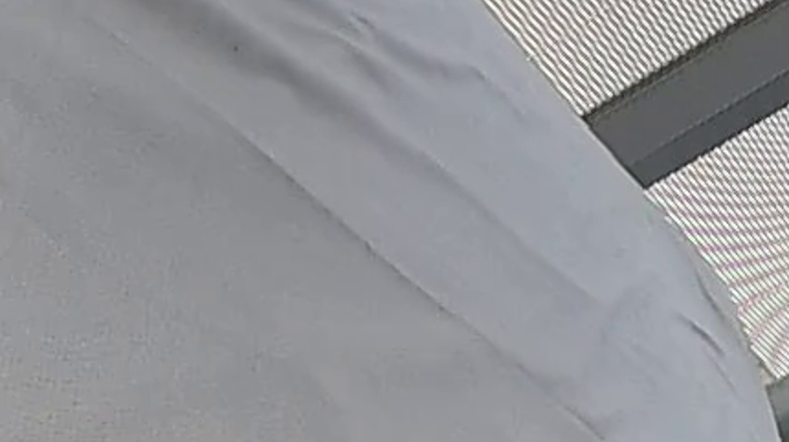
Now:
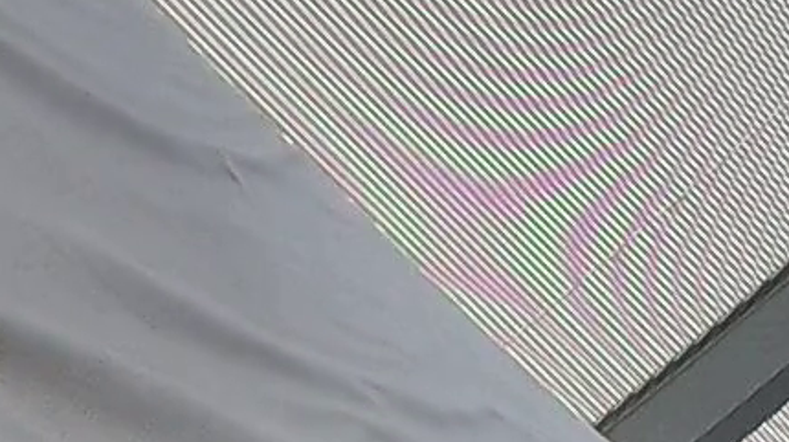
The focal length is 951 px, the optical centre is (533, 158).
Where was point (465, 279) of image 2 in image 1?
out of view
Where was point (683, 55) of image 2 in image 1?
out of view
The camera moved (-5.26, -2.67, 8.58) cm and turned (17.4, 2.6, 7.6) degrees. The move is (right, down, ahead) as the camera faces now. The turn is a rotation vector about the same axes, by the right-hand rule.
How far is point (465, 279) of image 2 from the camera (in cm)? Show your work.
Same point in image 1: out of view, so can't triangulate
Depth ≈ 134.7 cm
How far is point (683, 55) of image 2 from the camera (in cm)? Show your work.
Same point in image 1: out of view, so can't triangulate
Depth ≈ 131.3 cm
